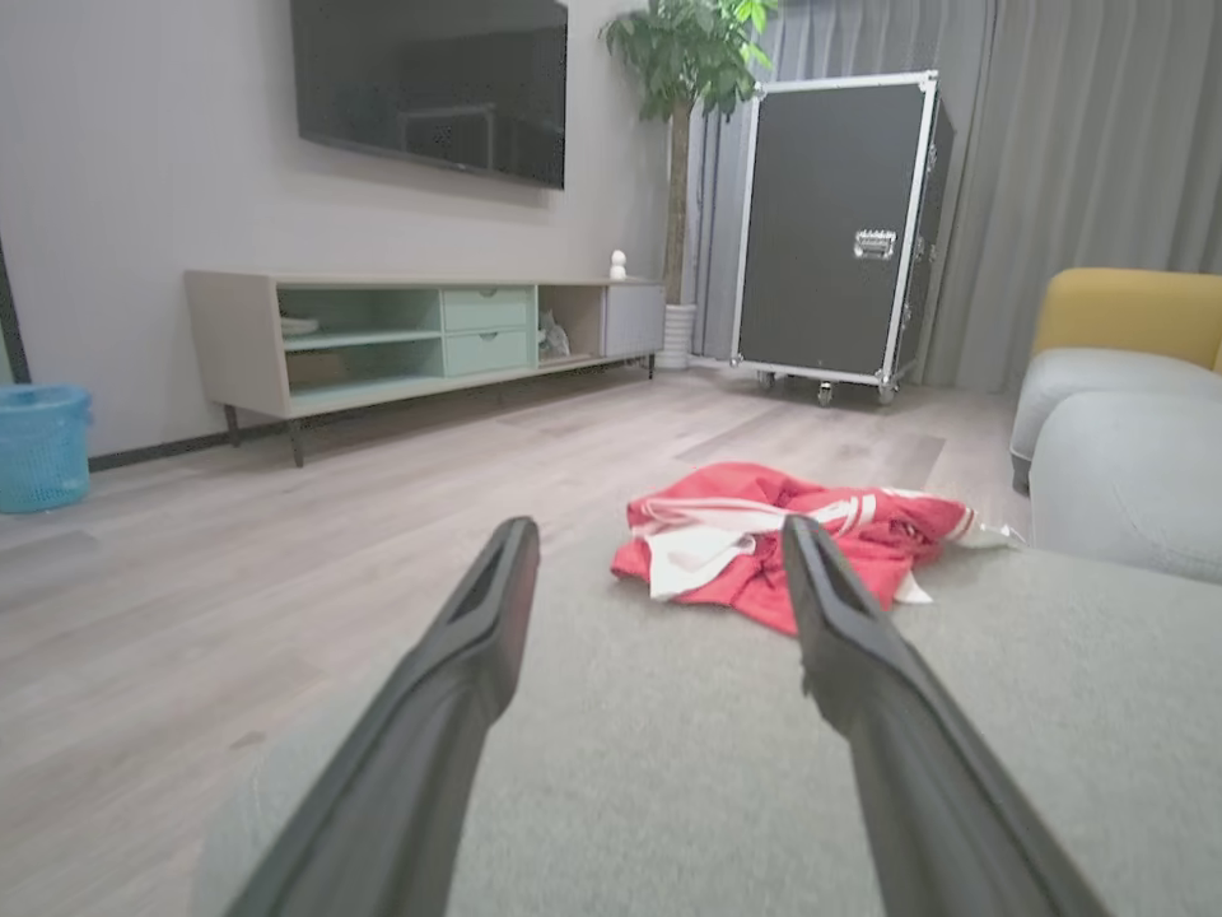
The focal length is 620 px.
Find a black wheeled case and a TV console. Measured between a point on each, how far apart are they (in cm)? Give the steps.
Black wheeled case: at (842, 229), depth ≈ 256.8 cm
TV console: at (413, 336), depth ≈ 195.9 cm
Difference across the image ≈ 165.0 cm
Depth difference = 256.8 - 195.9 = 60.9 cm
Straight-line distance = √(difference across the image² + depth difference²) = √(165.0² + 60.9²) = 175.9 cm
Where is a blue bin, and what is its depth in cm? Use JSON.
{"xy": [18, 447], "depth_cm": 126.9}
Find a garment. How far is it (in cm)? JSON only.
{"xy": [760, 583], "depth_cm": 39.2}
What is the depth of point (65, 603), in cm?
101.4
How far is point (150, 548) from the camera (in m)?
1.225
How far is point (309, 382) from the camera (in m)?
1.909
